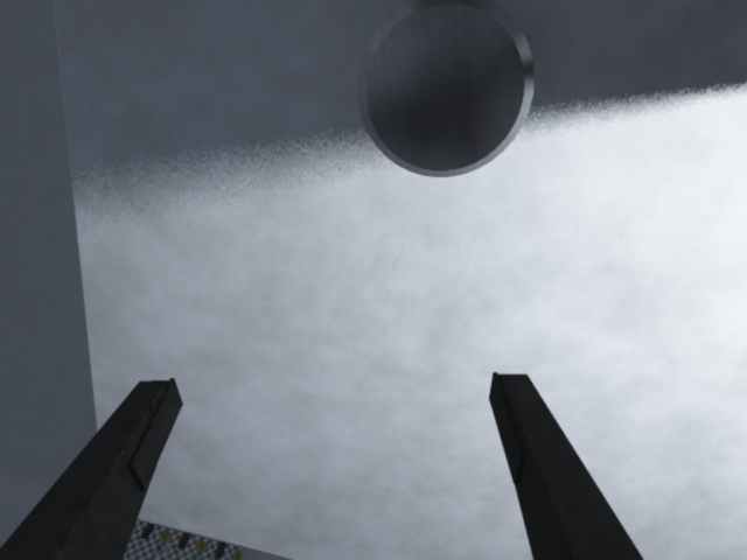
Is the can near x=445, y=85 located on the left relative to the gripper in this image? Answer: No.
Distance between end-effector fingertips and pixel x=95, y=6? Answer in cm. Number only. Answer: 30
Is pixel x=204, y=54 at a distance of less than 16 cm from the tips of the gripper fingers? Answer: No.
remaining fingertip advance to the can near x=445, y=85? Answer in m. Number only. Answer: 0.10
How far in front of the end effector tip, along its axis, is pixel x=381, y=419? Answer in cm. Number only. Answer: 22
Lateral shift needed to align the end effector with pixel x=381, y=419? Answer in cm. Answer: 2 right
